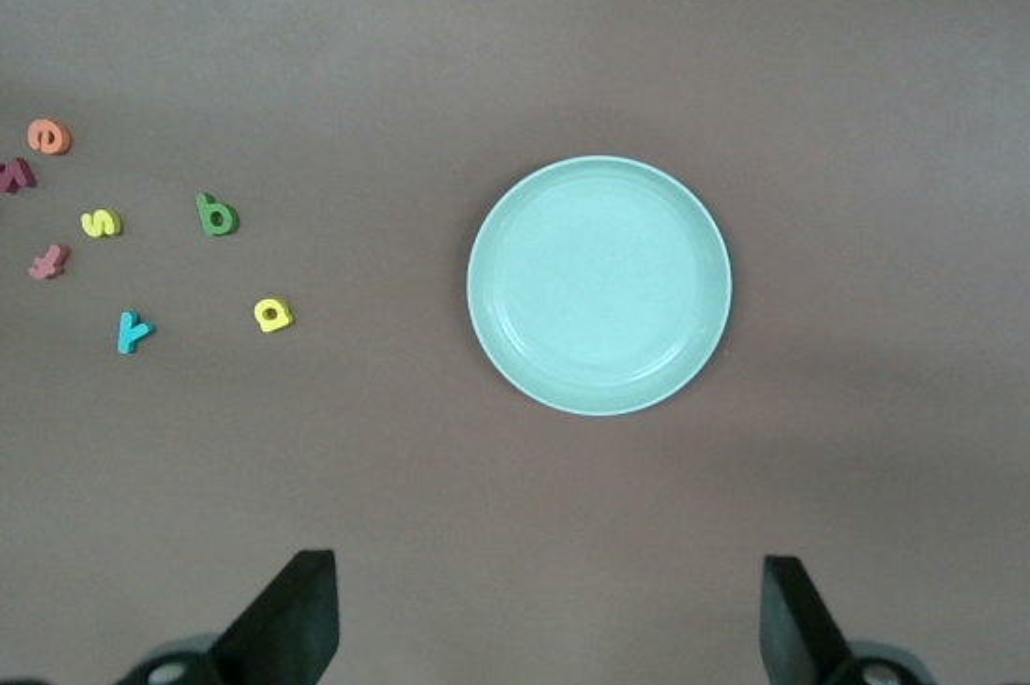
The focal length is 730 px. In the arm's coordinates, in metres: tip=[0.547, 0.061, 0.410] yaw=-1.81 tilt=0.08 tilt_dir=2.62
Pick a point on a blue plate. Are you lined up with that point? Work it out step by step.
Blue plate: at (602, 276)
Spot straight below the gripper: (595, 285)
Gap right in the image ~ 0.004 m
Gap up in the image ~ 0.008 m
Image right, in the arm's axes = (cos(yaw), sin(yaw)) = (cos(-1.81), sin(-1.81)) = (-0.237, -0.972)
Image up, in the arm's axes = (-sin(yaw), cos(yaw)) = (0.972, -0.237)
Move = gap right * image right + gap up * image up = 0.004 * (-0.237, -0.972) + 0.008 * (0.972, -0.237) = (0.007, -0.006) m
Goal = tip + move = (0.547, 0.061) + (0.007, -0.006) = (0.554, 0.055) m
Distance to move = sqrt(0.007**2 + (-0.006)**2) = 0.009 m
Lined up (within 0.02 m)? 0.009 < 0.02, so yes
